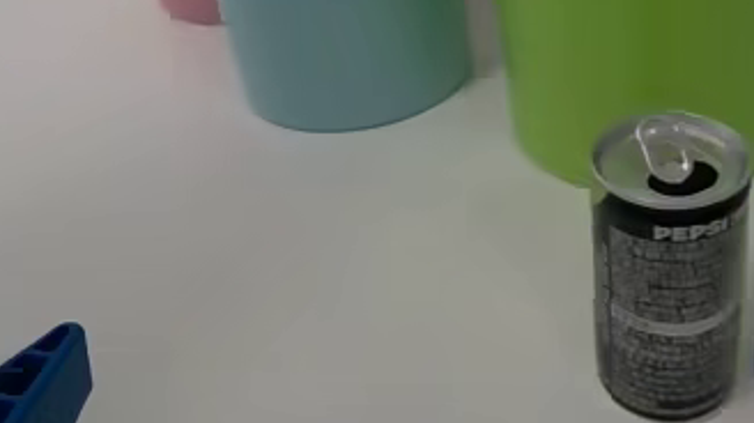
the can aperture needed: 5.0 cm.
the can span: 11.2 cm.
